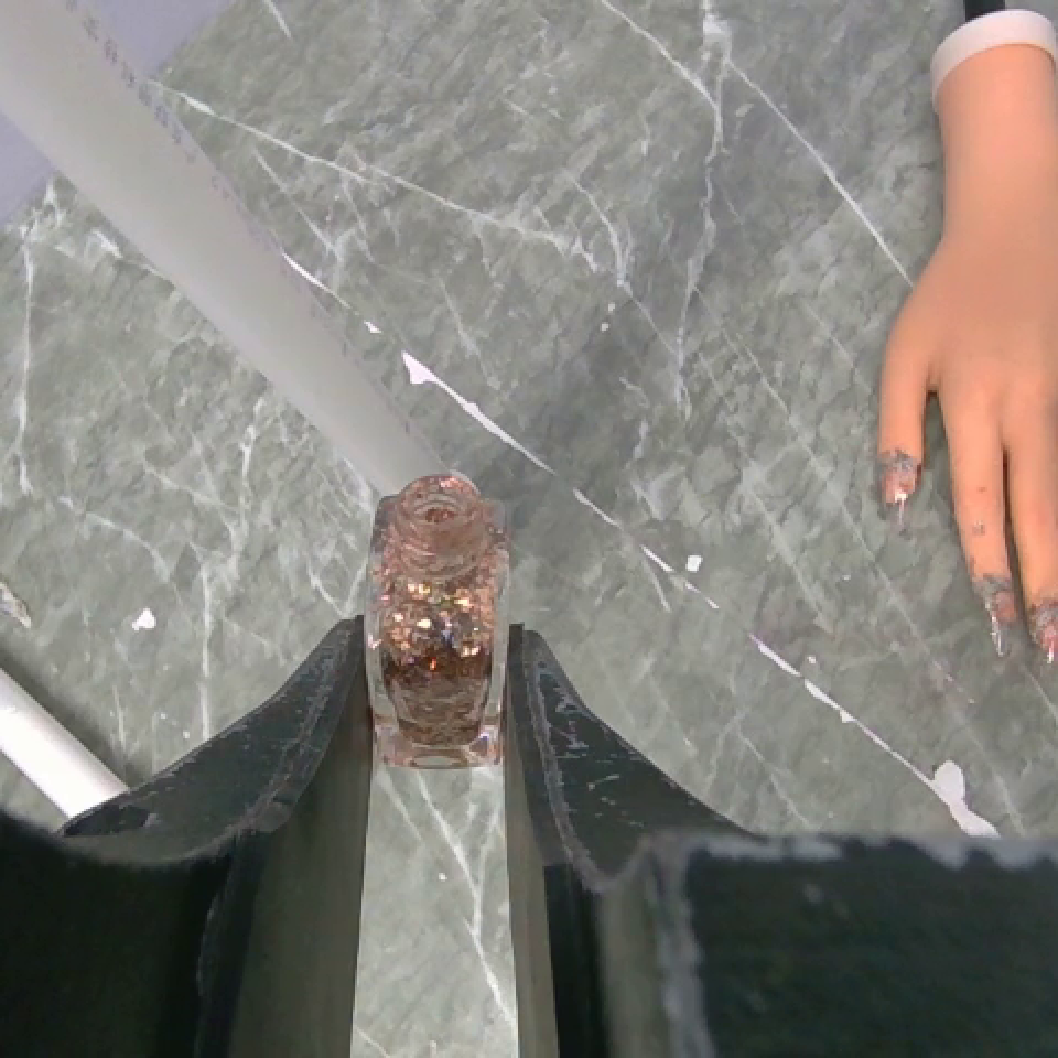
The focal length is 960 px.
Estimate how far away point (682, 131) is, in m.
0.466
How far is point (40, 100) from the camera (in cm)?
16.9
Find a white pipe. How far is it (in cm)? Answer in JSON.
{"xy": [31, 49], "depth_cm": 16.0}
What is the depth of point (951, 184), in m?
0.392
